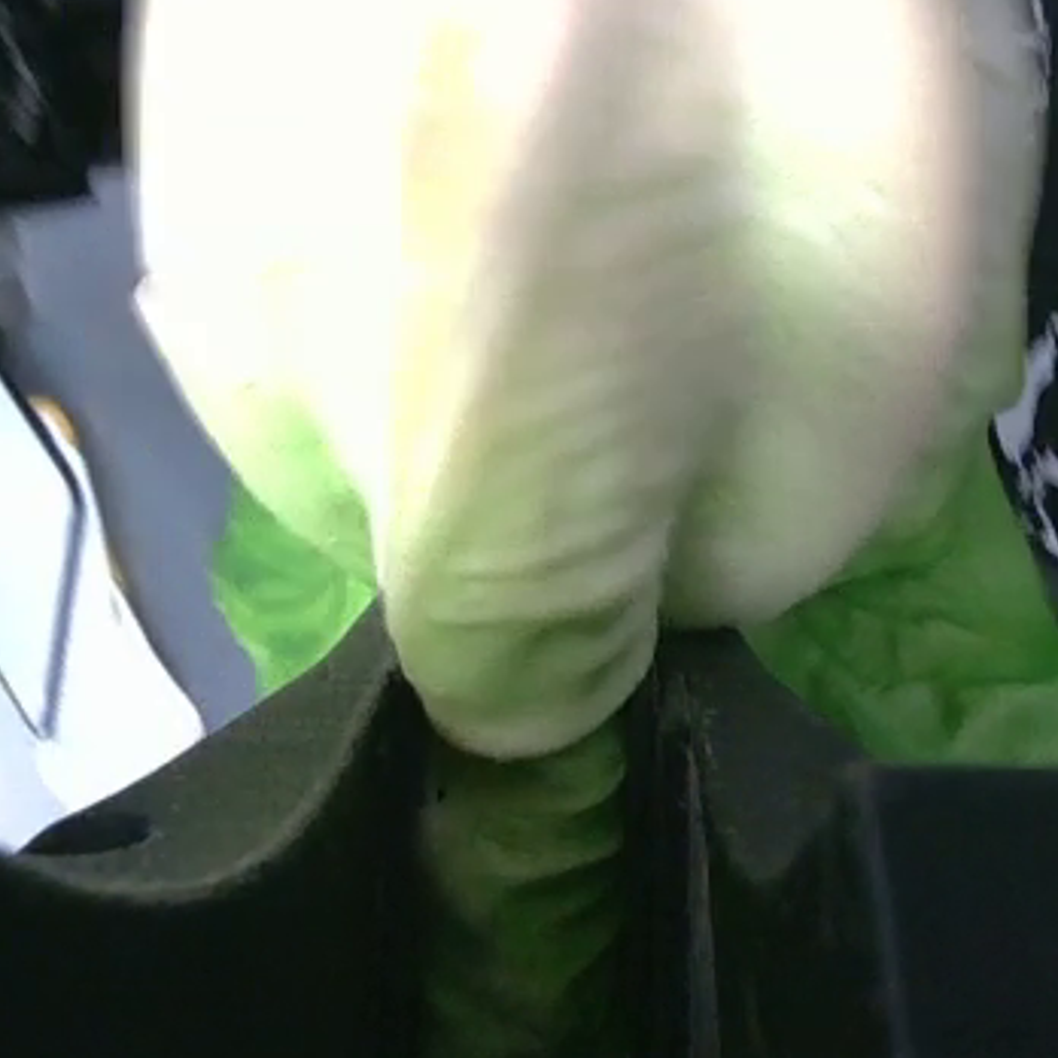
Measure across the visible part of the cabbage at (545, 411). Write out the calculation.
Actual size ≈ 7.0 cm
Edges: (217, 440), (1019, 371)
Size in the image = √((1019 - 217)² + (440 - 371)²) = 805 px
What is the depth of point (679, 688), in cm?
10.2
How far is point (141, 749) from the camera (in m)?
0.781
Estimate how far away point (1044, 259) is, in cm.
24.3
